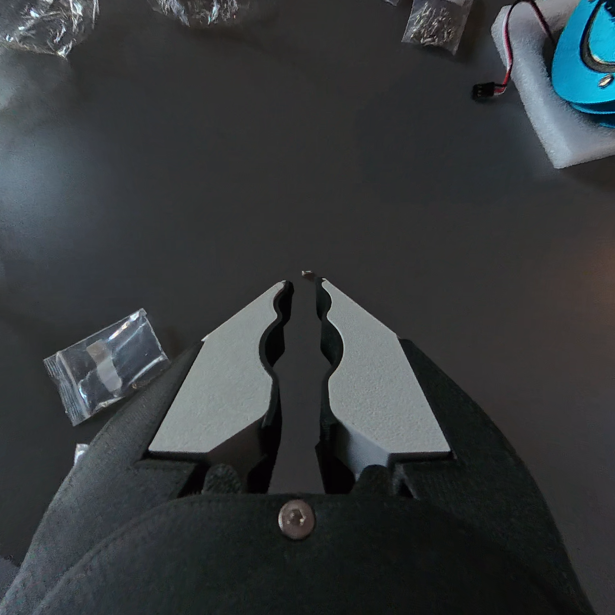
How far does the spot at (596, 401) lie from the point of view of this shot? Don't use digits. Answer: Seventeen centimetres
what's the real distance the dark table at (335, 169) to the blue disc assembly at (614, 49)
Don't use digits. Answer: Sixteen centimetres
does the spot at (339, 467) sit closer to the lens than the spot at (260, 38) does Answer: Yes
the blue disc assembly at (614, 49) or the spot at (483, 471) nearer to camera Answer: The spot at (483, 471)
